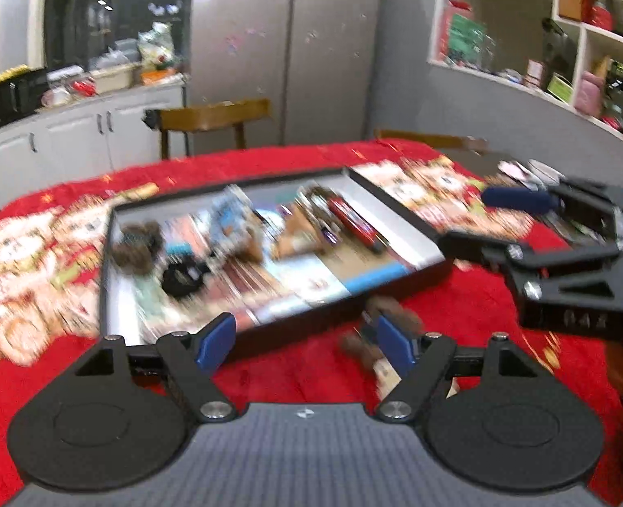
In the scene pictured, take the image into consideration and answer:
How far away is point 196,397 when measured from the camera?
6.3 centimetres

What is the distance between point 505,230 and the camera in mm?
403

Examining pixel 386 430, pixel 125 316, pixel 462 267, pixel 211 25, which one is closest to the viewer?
pixel 386 430

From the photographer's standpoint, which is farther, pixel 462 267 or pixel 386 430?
pixel 462 267

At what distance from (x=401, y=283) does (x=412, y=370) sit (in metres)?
0.18

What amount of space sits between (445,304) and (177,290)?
0.24 m

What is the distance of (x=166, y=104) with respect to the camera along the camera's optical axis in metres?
1.35

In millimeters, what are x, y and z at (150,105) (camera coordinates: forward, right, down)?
(1311, -852, -781)

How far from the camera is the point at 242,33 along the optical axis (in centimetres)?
102.5

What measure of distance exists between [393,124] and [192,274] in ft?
4.81

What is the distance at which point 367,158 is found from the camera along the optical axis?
55.6 cm

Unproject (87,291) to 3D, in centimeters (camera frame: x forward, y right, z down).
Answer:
(23.6, -21.8, 3.8)

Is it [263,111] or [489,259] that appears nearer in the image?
[489,259]

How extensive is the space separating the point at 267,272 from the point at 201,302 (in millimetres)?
69

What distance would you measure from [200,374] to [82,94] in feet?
6.30

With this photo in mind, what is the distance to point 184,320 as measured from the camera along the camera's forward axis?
0.23 meters

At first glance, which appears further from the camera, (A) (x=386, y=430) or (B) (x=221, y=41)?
(B) (x=221, y=41)

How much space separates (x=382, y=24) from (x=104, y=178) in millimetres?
1545

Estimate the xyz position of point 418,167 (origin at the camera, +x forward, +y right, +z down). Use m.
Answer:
(0.555, 0.210, -0.168)

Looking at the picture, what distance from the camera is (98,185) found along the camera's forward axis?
408mm

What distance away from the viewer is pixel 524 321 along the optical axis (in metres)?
0.10

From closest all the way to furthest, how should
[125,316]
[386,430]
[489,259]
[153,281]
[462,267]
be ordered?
[386,430], [489,259], [125,316], [153,281], [462,267]

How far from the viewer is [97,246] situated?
11.44 inches
